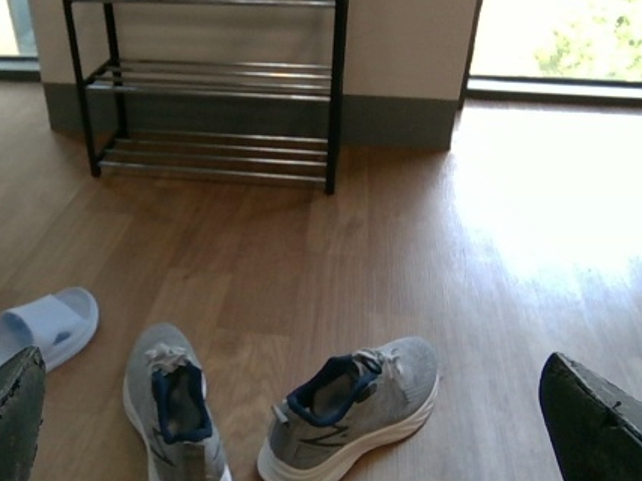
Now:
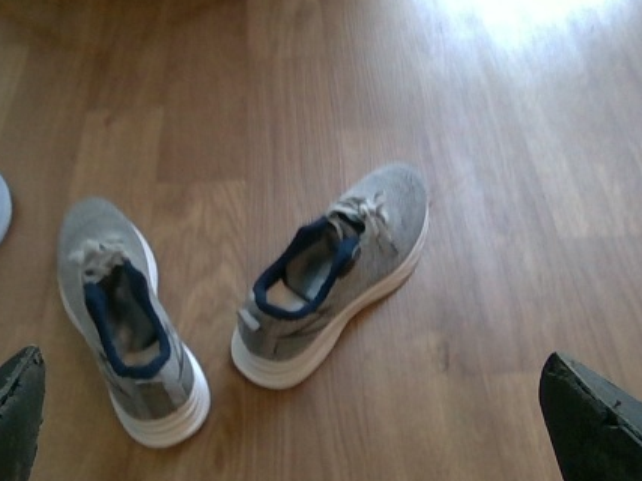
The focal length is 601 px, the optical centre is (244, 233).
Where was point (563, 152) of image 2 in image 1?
hidden
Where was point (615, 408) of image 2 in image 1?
on the gripper
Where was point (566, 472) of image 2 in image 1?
on the gripper
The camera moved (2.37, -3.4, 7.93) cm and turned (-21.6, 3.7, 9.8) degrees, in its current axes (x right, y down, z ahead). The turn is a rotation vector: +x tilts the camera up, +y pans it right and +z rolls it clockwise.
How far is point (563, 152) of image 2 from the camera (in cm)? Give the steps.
In image 1: hidden, so can't triangulate
Depth by eye: about 68.4 cm
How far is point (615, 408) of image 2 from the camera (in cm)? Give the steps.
In image 1: it moves with the camera, so can't triangulate
Depth by eye: about 8.2 cm
